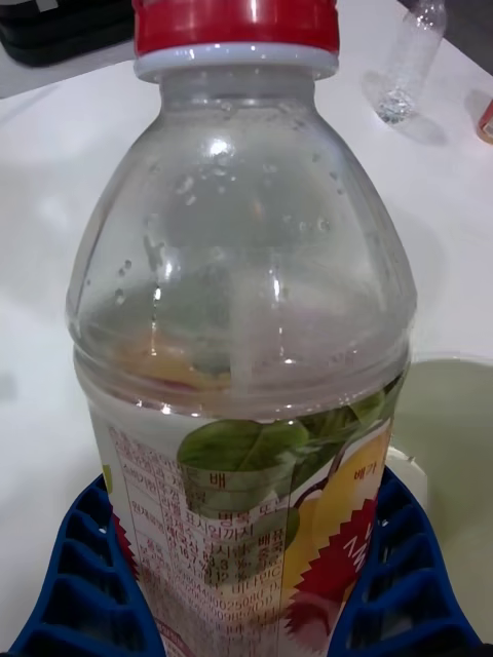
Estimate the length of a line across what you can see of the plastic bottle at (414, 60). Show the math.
Real size ≈ 6.5 cm
Edge pixels: (392, 52), (429, 66)
Apparent size = √((429 − 392)² + (66 − 52)²) = 40 px
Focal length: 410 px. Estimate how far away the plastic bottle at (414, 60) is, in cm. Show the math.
Distance from the camera = focal length × real size ÷ apparent size = 410 × 6.5 ÷ 40 = 66.6 cm
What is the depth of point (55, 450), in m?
0.48
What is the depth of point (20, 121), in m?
0.72
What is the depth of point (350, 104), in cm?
75.9
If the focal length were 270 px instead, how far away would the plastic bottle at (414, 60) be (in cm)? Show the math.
Distance from the camera = focal length × real size ÷ apparent size = 270 × 6.5 ÷ 40 = 43.9 cm
